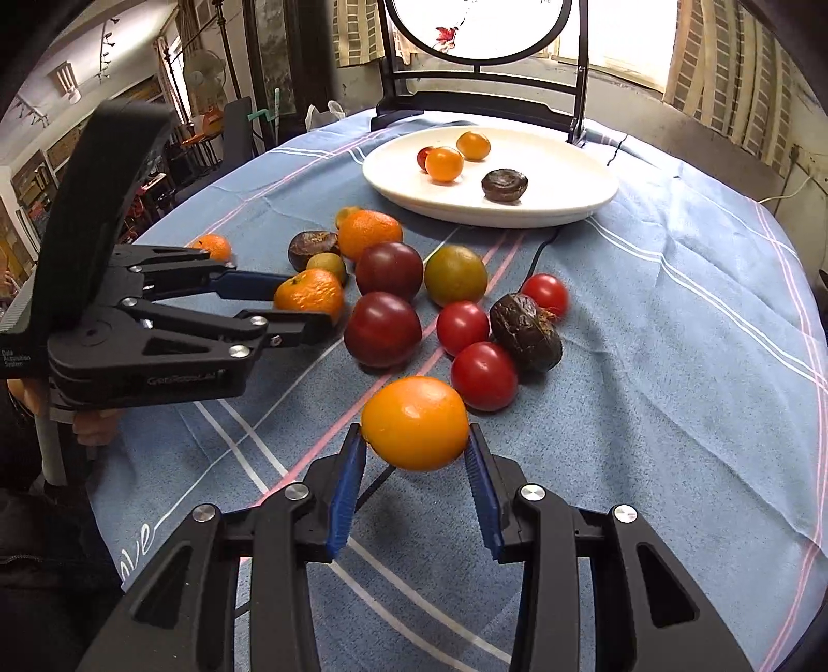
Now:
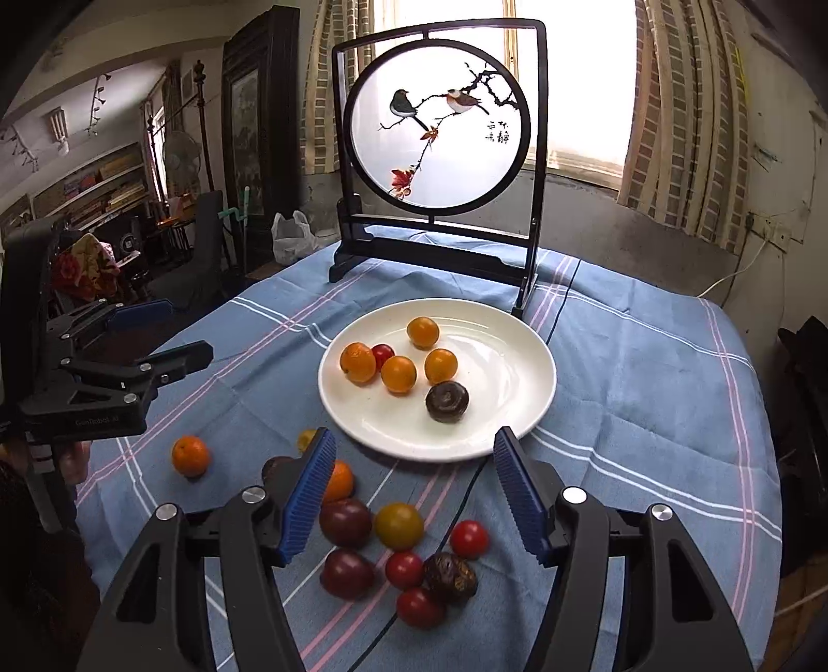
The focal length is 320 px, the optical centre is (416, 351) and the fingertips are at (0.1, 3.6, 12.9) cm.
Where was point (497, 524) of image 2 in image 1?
[575, 289]
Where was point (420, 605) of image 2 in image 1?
[489, 366]
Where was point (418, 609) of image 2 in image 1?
[485, 373]
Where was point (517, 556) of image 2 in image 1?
[603, 328]
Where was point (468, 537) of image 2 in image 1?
[545, 291]
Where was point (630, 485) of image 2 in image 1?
[706, 300]
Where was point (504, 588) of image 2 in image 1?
[593, 368]
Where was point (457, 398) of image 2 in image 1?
[515, 180]
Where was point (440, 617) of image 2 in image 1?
[512, 393]
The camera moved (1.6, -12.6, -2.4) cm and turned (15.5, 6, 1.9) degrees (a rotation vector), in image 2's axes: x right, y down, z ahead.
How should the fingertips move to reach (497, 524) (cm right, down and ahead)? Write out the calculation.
Same point in image 1: (575, 289)
Lens distortion: too large to triangulate
Depth: about 22.0 cm
Right of the camera: about 6.4 cm
Down from the camera: about 13.7 cm
From the fingertips = (right, down, depth) - fingertips = (6.4, 13.7, 22.0) - (0.1, 3.6, 12.9) = (6.3, 10.1, 9.1) cm
Would the fingertips close on that exact spot? no
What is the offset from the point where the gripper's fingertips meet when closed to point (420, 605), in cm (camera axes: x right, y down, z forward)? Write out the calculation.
Same point in image 1: (489, 366)
Lens distortion: too large to triangulate
Depth: about 16.0 cm
Right of the camera: about 0.3 cm
Down from the camera: about 16.6 cm
From the fingertips = (right, down, depth) - fingertips = (0.3, 16.6, 16.0) - (0.1, 3.6, 12.9) = (0.2, 13.0, 3.1) cm
Would the fingertips close on that exact spot? no
